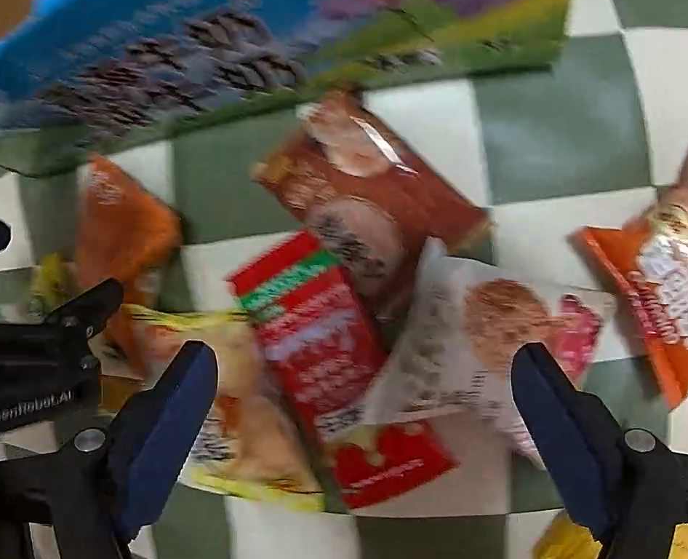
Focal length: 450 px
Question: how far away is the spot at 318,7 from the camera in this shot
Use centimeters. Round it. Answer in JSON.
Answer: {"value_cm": 12}

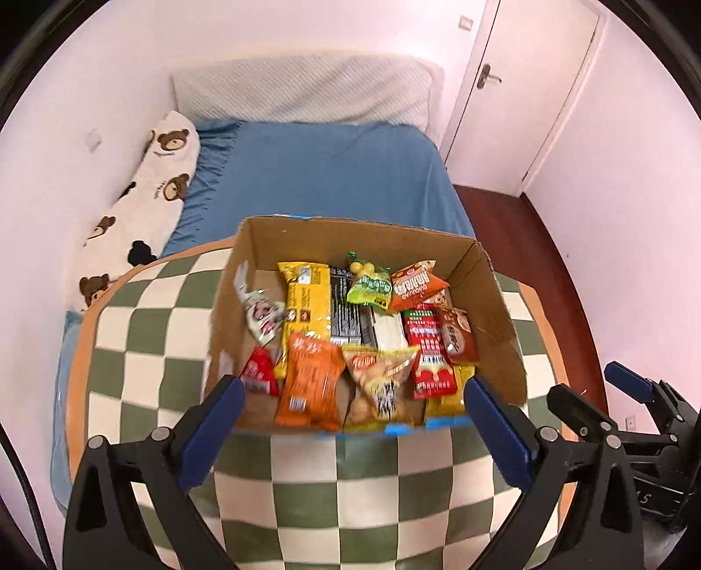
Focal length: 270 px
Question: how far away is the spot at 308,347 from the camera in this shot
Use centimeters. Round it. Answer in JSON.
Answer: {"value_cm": 30}

